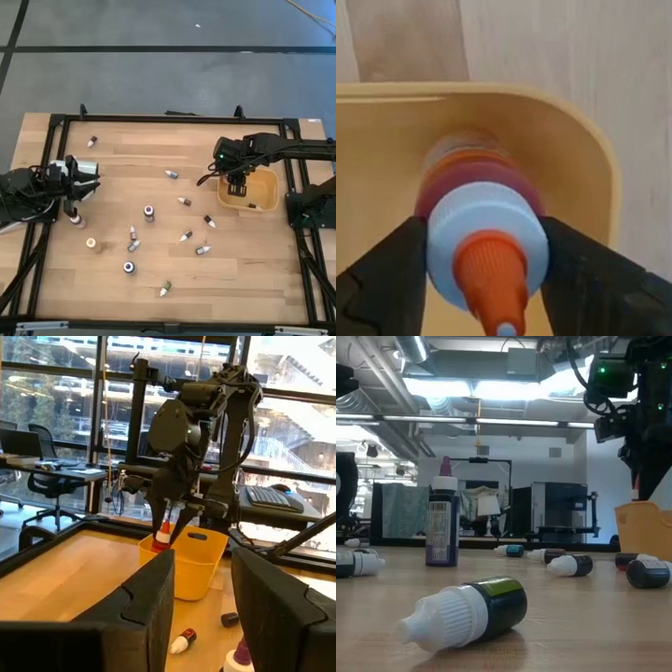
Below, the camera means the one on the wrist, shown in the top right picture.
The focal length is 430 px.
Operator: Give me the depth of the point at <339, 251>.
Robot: About 188 mm.
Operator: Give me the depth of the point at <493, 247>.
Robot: About 86 mm.
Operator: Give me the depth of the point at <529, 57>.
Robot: About 195 mm.
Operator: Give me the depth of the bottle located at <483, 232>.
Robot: About 89 mm.
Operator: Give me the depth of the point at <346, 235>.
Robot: About 187 mm.
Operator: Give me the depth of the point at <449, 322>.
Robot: About 209 mm.
